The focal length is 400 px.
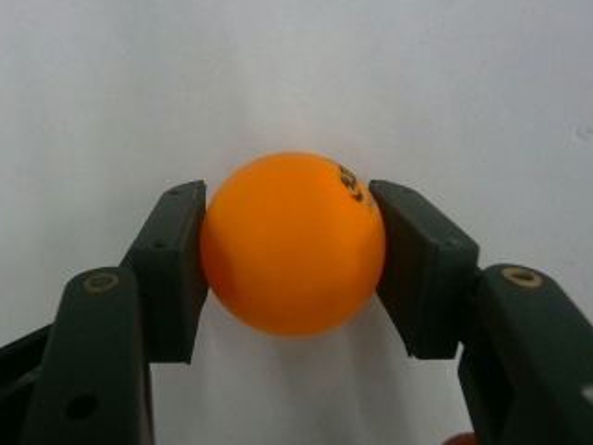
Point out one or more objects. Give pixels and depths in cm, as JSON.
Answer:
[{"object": "orange ball", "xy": [291, 243], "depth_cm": 7.9}]

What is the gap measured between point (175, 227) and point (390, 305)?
48 mm

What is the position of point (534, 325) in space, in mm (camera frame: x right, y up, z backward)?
(35, -15, -63)

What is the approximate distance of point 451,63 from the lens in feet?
0.38

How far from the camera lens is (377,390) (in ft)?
0.35

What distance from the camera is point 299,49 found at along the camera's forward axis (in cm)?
11.6

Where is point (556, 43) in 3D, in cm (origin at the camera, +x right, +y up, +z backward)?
(7.1, 4.9, -11.7)

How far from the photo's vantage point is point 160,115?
0.11 metres

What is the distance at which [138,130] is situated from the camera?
11.3 cm

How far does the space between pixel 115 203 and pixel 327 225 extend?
0.217 ft

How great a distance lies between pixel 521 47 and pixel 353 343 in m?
0.09

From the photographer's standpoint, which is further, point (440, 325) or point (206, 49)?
point (206, 49)

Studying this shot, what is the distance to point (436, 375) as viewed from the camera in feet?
0.35

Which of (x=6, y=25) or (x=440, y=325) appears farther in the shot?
(x=6, y=25)

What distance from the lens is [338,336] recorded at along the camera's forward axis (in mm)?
108

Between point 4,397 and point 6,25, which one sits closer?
point 4,397

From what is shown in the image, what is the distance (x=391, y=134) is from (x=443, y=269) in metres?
0.05

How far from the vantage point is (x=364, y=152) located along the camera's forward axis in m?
0.11
